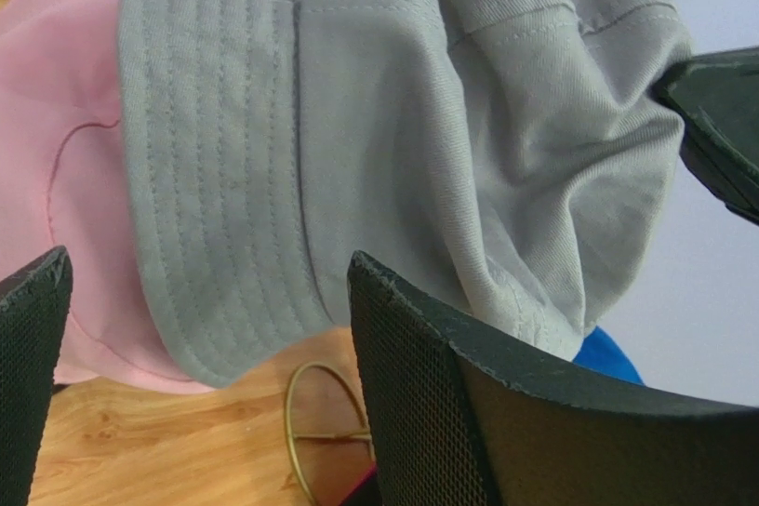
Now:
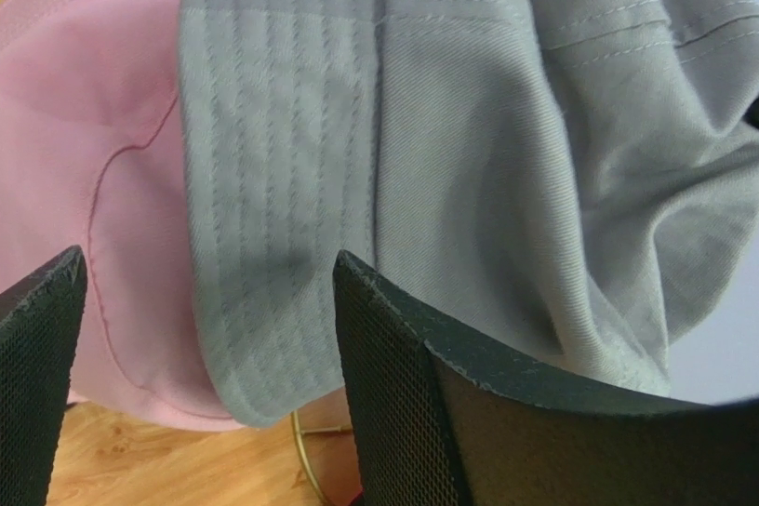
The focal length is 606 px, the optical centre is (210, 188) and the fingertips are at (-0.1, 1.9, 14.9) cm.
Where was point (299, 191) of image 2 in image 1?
[227, 149]
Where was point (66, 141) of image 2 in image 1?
[35, 120]
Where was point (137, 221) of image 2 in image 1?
[92, 182]
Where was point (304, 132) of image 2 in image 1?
[229, 95]
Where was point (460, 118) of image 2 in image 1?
[370, 84]
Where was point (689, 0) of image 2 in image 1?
out of view
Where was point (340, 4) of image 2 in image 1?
out of view
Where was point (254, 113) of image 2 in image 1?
[183, 77]
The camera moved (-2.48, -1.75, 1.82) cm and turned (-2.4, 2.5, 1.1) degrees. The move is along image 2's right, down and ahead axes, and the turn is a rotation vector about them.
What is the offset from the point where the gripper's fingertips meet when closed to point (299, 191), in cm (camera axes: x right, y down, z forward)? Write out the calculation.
Same point in image 1: (227, 149)
Lens distortion: small
Without the rotation = (227, 149) rotated by (2.4, -2.5, -1.1) degrees = (200, 123)
Shift in x = 200 − 299 = -99 px
Pixels from centre = 200 − 210 = -10 px
Depth = (focal length × move right − pixels from centre × move ahead) / shift = (606 × (-2.48) − (-10) × 1.82) / (-99) = (-1502.88 − (-18.2)) / (-99) = -1484.68 / (-99) = 15.0 cm
Right of the camera = (x − centre x) × depth / focal length = (299 − 210) × 15.0 / 606 = 2.2 cm
Down from the camera = (y − centre y) × depth / focal length = (191 − 188) × 15.0 / 606 = 0.1 cm
From the fingertips = (right, down, depth) − fingertips = (2.2, 0.1, 15.0) − (-0.1, 1.9, 14.9) = (2.3, -1.8, 0.1) cm
Between the fingers? maybe
